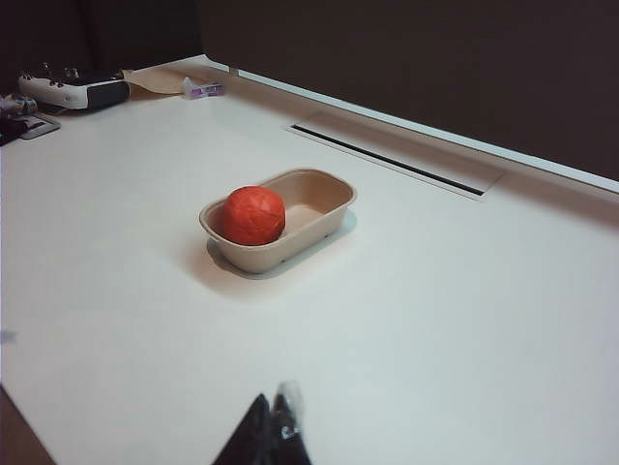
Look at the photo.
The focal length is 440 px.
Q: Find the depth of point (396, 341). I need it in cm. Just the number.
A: 41.4
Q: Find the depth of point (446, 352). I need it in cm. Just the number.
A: 40.5
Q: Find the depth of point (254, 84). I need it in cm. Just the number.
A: 103.4
